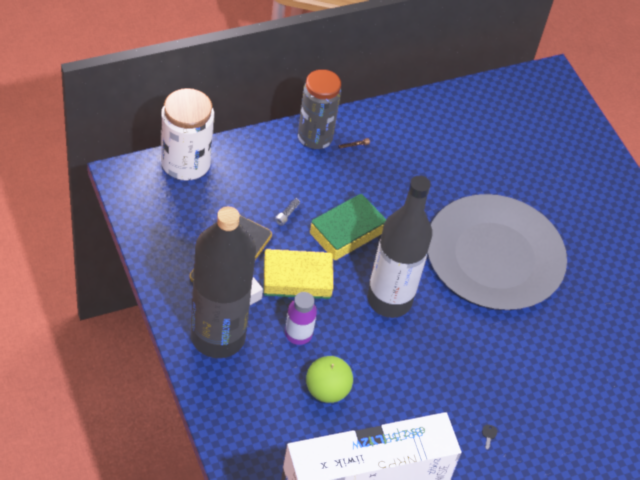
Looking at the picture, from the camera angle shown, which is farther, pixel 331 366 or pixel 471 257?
pixel 471 257

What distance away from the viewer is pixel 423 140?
7.936 feet

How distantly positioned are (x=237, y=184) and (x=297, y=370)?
0.38m

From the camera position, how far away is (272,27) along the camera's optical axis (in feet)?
7.72

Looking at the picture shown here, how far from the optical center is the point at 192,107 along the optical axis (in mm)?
2211

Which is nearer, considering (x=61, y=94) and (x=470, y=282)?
(x=470, y=282)

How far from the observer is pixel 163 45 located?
2.30 metres

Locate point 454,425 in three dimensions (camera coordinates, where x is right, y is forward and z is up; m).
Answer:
(0.207, 2.078, -0.286)

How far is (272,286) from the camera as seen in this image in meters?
2.16

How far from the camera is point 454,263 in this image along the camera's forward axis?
2.25 m

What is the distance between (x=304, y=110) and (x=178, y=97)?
22.7cm

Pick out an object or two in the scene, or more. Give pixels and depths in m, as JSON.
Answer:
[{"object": "plate", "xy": [497, 251], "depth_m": 2.282}, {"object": "bolt", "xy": [286, 213], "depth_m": 2.269}]

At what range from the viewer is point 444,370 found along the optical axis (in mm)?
2135

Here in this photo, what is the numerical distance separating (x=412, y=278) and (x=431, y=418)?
37.7 cm

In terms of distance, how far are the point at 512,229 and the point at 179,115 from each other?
0.60m

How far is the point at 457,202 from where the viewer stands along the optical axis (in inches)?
91.28

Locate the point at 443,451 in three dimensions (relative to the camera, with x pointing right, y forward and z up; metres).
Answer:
(0.159, 1.741, -0.273)

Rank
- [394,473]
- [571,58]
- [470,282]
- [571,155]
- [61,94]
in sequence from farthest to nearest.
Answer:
[571,58] > [61,94] > [571,155] > [470,282] > [394,473]
